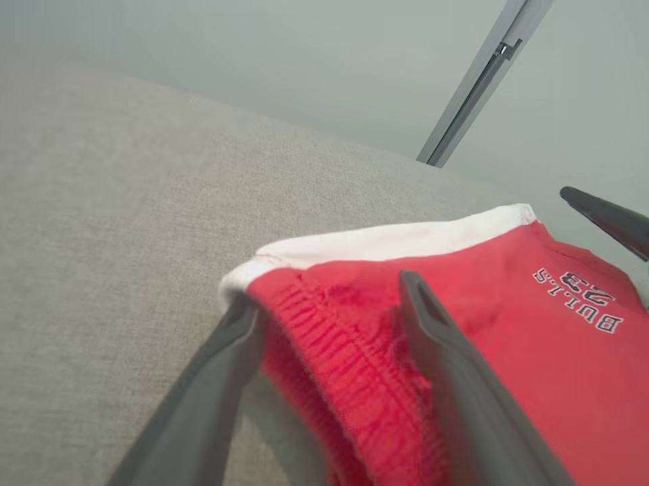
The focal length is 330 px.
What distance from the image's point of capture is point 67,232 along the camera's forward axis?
14.9cm

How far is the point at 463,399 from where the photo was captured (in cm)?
6.3

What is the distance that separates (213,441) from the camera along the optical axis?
0.198 feet

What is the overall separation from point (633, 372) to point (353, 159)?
0.834 ft

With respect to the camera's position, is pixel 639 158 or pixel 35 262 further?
pixel 639 158

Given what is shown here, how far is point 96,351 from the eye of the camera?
0.118 metres

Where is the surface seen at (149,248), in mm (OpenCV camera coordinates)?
(-81, 2, 156)

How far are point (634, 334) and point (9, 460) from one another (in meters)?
0.312

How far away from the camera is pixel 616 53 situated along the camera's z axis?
0.569 metres

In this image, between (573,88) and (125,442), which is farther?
(573,88)

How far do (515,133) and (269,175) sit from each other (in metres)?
0.649

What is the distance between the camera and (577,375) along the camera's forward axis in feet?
0.523

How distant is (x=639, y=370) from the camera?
172 mm

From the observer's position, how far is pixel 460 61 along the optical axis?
0.575 meters

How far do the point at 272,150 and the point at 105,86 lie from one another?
0.136 meters

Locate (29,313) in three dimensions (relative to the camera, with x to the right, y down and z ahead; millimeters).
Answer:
(-107, 26, 120)

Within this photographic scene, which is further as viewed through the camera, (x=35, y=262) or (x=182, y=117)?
(x=182, y=117)
